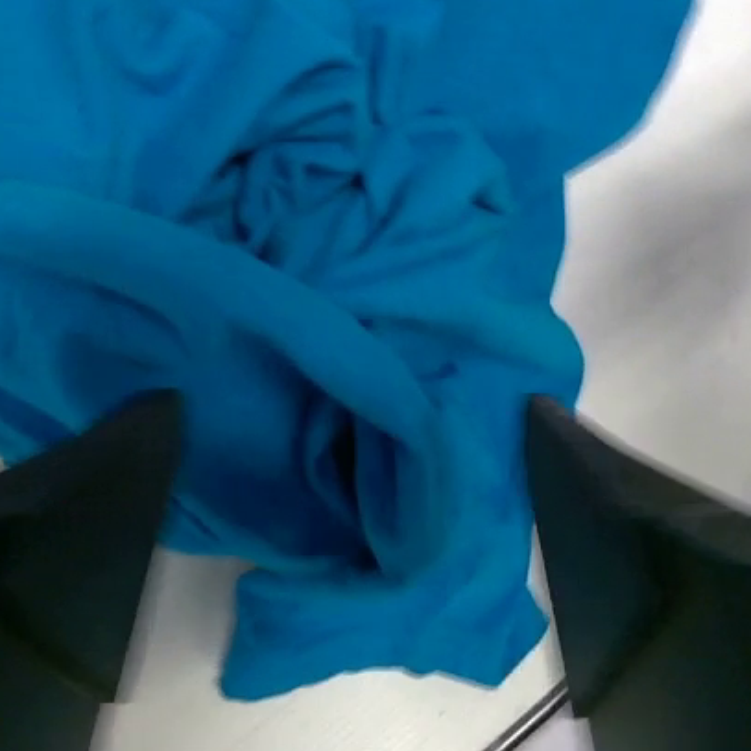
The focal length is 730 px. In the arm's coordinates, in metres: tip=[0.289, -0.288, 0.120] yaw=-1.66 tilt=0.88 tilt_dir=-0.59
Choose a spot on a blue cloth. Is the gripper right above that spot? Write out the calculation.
Blue cloth: pixel (226, 139)
Going straight down, the gripper lands at: (339, 403)
Gap right in the picture ≈ -0.016 m
Gap up in the picture ≈ 0.055 m
Picture right, in the arm's axes = (cos(yaw), sin(yaw)) = (cos(-1.66), sin(-1.66)) = (-0.089, -0.996)
Picture up, in the arm's axes = (-sin(yaw), cos(yaw)) = (0.996, -0.089)
Move = gap right * picture right + gap up * picture up = -0.016 * (-0.089, -0.996) + 0.055 * (0.996, -0.089) = (0.056, 0.011) m
Target = tip + move = (0.289, -0.288) + (0.056, 0.011) = (0.345, -0.277) m
Distance to move = sqrt(0.056^2 + 0.011^2) = 0.057 m
Lined up (within 0.02 m)? 0.057 >= 0.02, so no
